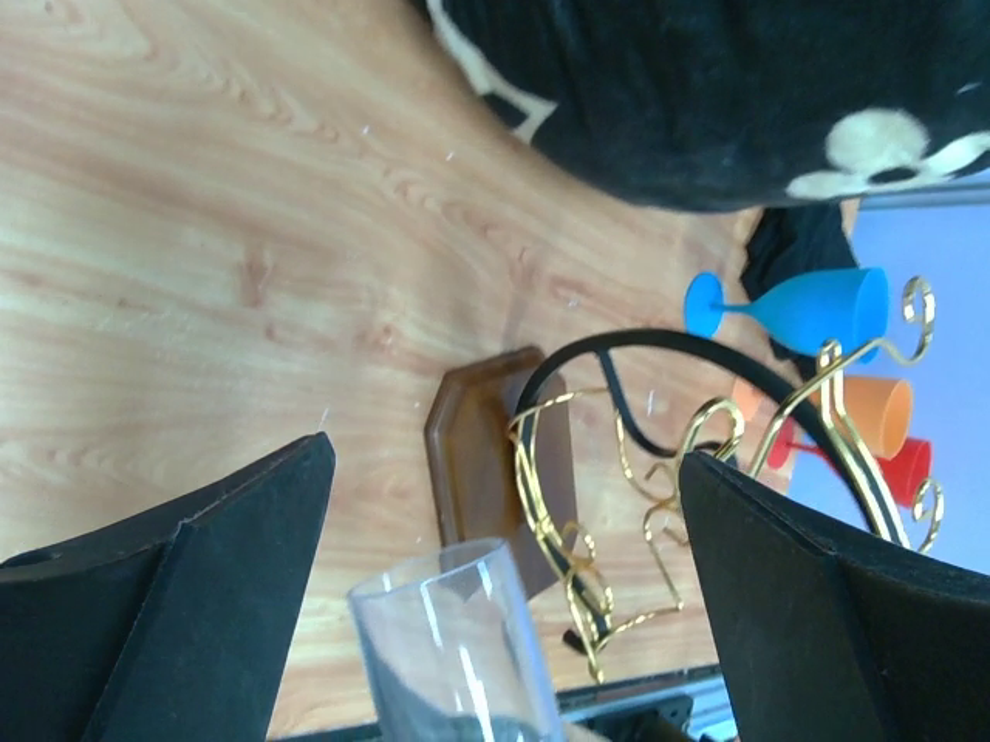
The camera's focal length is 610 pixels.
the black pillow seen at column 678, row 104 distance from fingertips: 23.2 centimeters
